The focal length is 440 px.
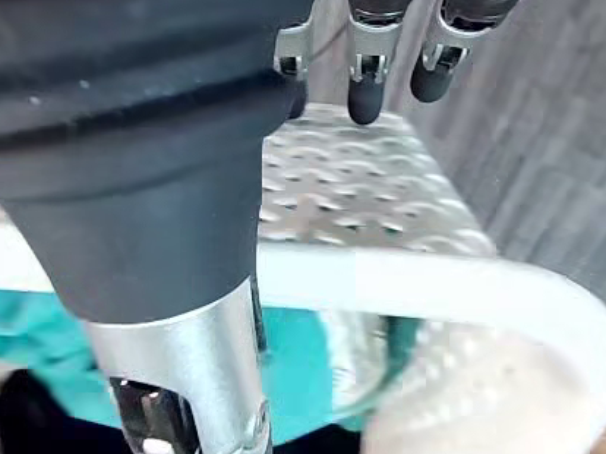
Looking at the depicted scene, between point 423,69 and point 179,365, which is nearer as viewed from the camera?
point 179,365

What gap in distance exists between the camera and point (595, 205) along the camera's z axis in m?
0.69

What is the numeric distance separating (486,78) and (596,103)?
17.1 centimetres

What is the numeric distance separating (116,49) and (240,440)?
0.217ft

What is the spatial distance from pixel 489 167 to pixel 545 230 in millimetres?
141

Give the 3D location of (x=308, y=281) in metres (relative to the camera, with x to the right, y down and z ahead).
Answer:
(0.001, 0.013, 0.105)

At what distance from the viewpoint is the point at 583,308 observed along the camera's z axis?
11.0 cm

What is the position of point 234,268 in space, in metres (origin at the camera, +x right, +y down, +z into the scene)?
(-0.010, 0.006, 0.065)

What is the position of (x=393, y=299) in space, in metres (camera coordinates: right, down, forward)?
(0.022, 0.017, 0.108)

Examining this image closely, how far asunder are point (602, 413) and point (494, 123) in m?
0.72

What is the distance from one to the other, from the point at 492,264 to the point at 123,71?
0.09m

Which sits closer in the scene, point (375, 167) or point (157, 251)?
point (157, 251)

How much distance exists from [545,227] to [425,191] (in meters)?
0.69

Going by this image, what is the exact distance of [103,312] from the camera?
0.06 m

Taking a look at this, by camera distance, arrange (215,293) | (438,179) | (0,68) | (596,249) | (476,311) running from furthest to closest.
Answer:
(596,249) > (438,179) > (476,311) > (215,293) > (0,68)

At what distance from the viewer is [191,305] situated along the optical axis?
0.06m

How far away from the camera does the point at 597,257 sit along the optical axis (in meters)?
0.71

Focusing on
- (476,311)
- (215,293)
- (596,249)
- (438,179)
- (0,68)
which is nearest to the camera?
(0,68)

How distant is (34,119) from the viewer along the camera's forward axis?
1.81 inches

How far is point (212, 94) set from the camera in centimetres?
5.1

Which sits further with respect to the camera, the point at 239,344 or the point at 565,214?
the point at 565,214

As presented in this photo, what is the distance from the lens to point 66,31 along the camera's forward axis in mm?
40

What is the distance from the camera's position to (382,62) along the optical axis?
0.16 meters
